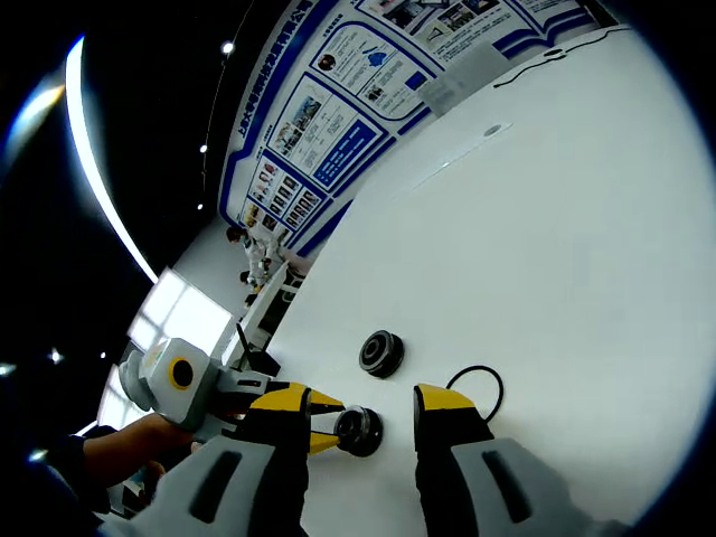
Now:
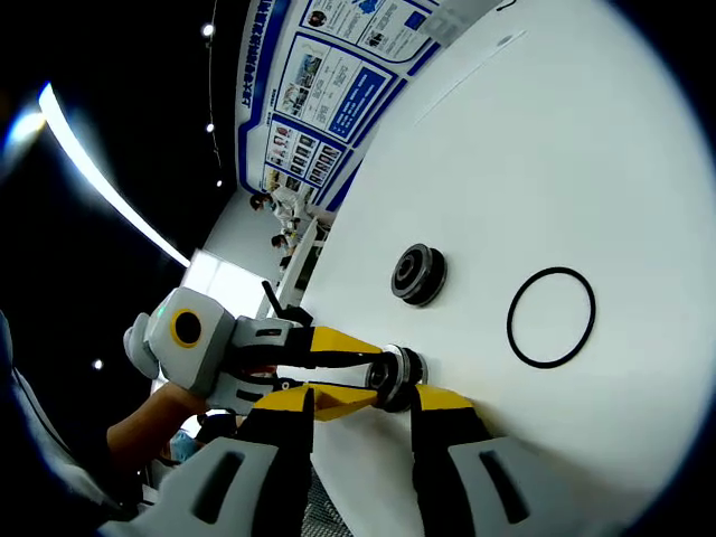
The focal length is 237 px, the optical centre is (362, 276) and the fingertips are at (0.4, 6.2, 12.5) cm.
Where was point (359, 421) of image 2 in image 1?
[328, 462]
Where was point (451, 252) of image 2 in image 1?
[408, 337]
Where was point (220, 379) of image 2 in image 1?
[206, 418]
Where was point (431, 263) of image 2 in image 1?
[392, 348]
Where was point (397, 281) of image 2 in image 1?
[364, 358]
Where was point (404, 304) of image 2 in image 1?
[368, 376]
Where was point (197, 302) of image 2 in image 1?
[190, 353]
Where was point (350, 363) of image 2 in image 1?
[319, 411]
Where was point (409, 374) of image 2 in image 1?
[369, 427]
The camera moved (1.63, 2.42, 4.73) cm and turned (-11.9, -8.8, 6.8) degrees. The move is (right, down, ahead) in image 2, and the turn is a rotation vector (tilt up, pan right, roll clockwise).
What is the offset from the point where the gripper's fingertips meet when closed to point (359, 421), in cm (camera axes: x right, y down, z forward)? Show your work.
In image 1: (328, 462)
Lens distortion: too large to triangulate
Depth: about 16.2 cm
Right of the camera: about -0.2 cm
Down from the camera: about 11.4 cm
Offset = (right, down, depth) - fingertips = (-0.2, 11.4, 16.2) - (0.4, 6.2, 12.5) = (-0.6, 5.2, 3.7) cm
Between the fingers? no
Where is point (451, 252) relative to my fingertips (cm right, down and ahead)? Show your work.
In image 1: (408, 337)
Lens distortion: too large to triangulate
Depth: about 15.6 cm
Right of the camera: about 6.2 cm
Down from the camera: about -1.7 cm
Offset = (right, down, depth) - fingertips = (6.2, -1.7, 15.6) - (0.4, 6.2, 12.5) = (5.8, -7.9, 3.1) cm
Between the fingers? no
